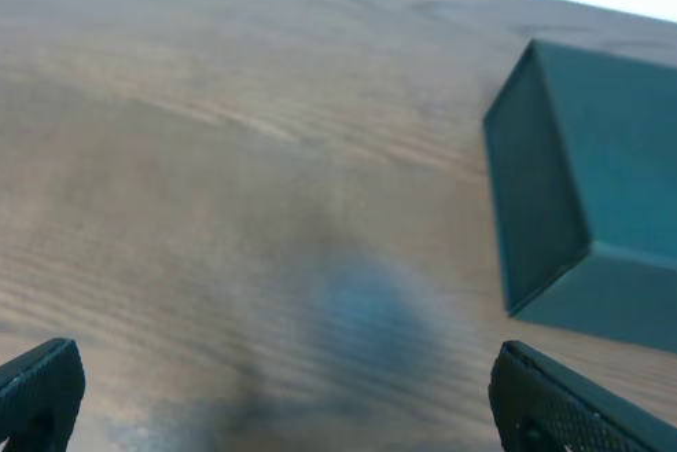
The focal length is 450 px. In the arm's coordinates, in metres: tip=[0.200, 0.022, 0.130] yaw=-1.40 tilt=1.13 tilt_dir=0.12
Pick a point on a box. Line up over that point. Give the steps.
Box: at (602, 121)
Where the gripper would land: below the picture
Error right in the picture ≈ 0.197 m
Error up in the picture ≈ 0.171 m
Picture right, in the arm's axes = (cos(yaw), sin(yaw)) = (cos(-1.40), sin(-1.40)) = (0.170, -0.985)
Picture up, in the arm's axes = (-sin(yaw), cos(yaw)) = (0.985, 0.170)
Move = error right · picture right + error up · picture up = 0.197 · (0.170, -0.985) + 0.171 · (0.985, 0.170) = (0.202, -0.165) m
Goal = tip + move = (0.200, 0.022) + (0.202, -0.165) = (0.402, -0.143) m
Distance to move = √(0.202² + (-0.165)²) = 0.261 m
Lined up before moving (within 0.02 m)? 0.261 ≥ 0.02, so no
